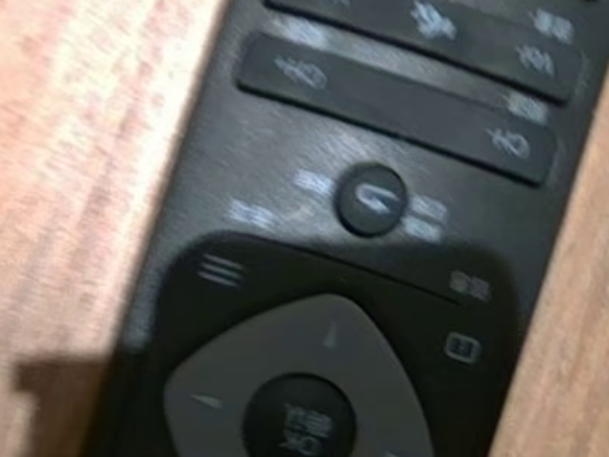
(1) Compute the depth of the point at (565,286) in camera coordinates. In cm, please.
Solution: 14 centimeters
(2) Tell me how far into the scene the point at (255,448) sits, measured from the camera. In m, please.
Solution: 0.12 meters
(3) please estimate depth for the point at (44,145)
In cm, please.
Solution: 14 centimeters
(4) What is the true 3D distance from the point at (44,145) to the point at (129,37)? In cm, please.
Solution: 2 centimeters
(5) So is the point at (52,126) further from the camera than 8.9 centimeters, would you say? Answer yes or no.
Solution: yes
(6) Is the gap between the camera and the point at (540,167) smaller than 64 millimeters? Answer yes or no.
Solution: no
